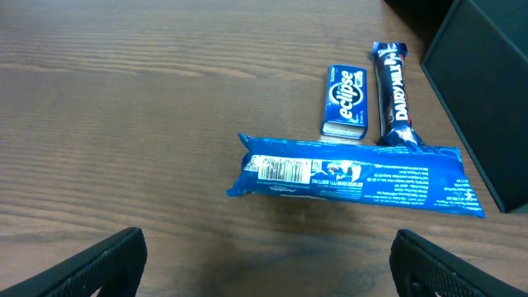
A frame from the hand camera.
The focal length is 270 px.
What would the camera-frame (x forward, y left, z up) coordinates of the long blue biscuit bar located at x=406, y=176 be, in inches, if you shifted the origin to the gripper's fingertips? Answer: (3.5, -3.8, 0.6)
